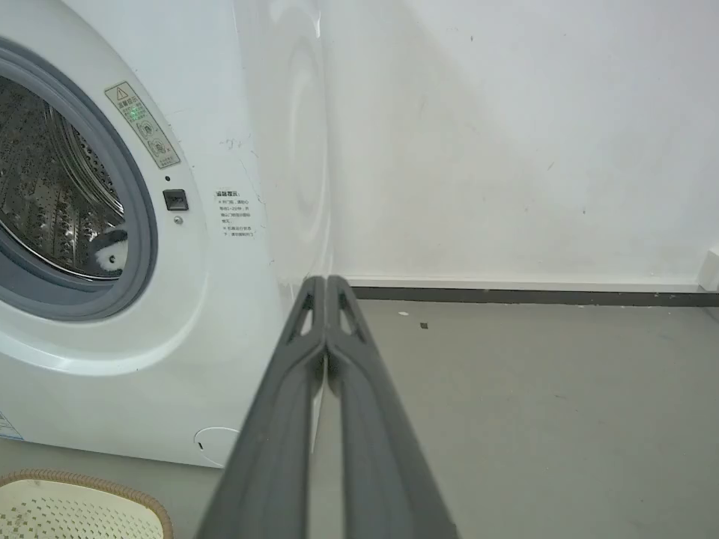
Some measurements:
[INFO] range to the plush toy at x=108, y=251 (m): 0.583
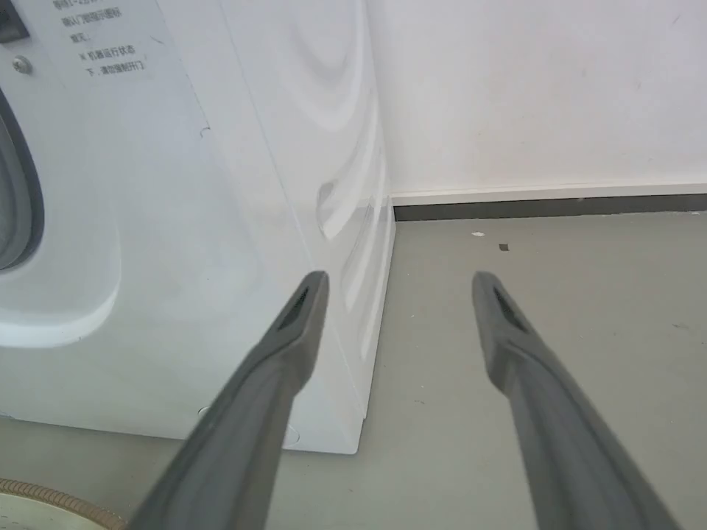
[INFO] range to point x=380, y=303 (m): 0.595
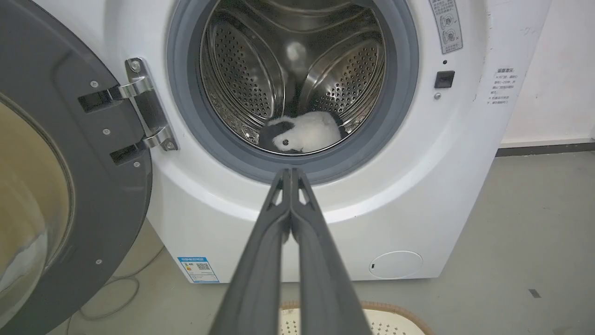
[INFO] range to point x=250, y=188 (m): 0.419
